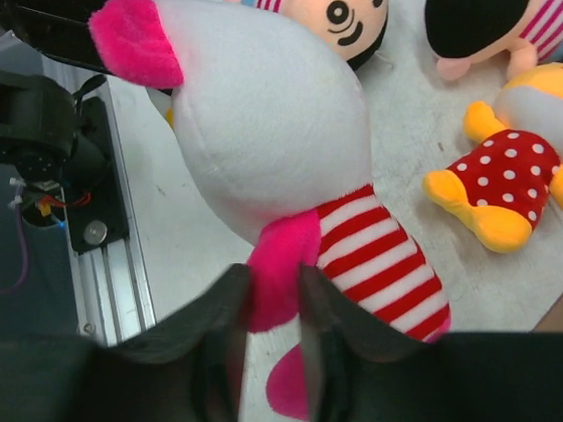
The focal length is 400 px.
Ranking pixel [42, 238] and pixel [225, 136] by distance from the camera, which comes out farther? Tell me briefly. I'd go with pixel [42, 238].
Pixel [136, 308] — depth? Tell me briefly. I'd say 42.2 centimetres.
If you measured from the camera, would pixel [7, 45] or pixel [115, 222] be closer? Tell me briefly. Pixel [115, 222] is the nearer one.
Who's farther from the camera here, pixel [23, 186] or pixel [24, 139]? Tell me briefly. Pixel [23, 186] lies farther out.
